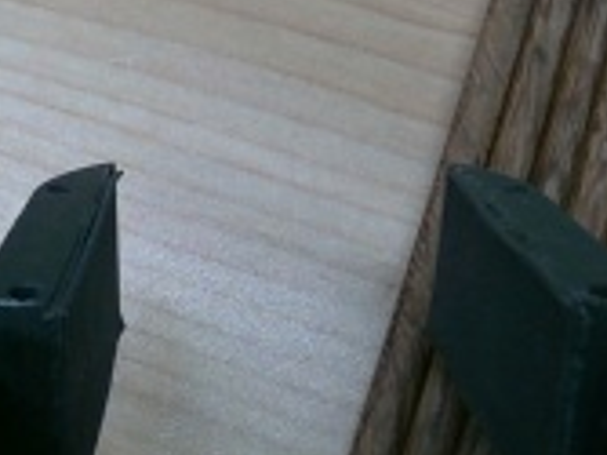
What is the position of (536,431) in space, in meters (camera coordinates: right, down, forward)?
(0.021, 0.019, 0.077)

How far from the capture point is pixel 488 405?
0.086m

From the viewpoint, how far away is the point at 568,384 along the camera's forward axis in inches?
2.85

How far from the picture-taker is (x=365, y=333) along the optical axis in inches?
4.95

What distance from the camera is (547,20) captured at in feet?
0.452

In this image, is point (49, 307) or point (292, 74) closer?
point (49, 307)

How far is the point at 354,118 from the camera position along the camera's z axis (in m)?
0.138

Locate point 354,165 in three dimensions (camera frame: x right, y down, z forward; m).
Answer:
(0.008, -0.011, 0.135)

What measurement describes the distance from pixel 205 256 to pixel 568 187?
0.191ft

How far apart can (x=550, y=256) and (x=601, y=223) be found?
5.2 cm

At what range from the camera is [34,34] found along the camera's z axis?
0.142 metres

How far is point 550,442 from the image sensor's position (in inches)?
2.94

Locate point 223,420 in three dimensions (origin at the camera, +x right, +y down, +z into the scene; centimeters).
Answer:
(-1.2, 2.9, 12.0)

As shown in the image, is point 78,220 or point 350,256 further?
point 350,256

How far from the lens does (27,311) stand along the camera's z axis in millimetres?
68

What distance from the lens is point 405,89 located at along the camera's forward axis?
141 millimetres

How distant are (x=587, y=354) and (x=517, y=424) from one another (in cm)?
1.2

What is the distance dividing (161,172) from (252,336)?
0.105 feet

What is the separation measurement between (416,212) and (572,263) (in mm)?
57
